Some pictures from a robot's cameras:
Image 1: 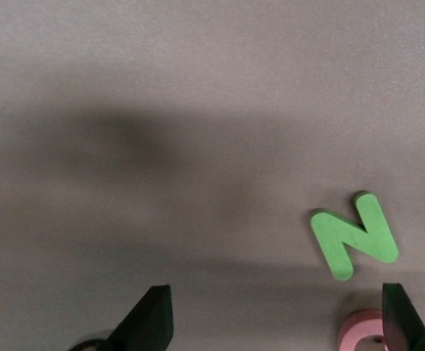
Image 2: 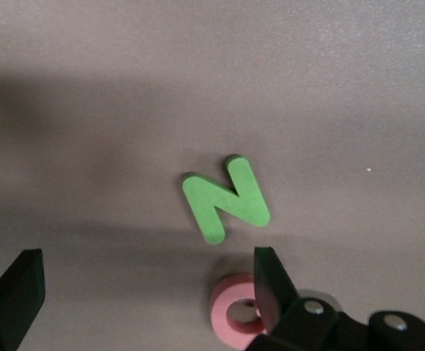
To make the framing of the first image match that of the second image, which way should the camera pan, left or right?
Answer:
right
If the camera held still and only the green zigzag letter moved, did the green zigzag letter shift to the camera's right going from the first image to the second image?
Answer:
no
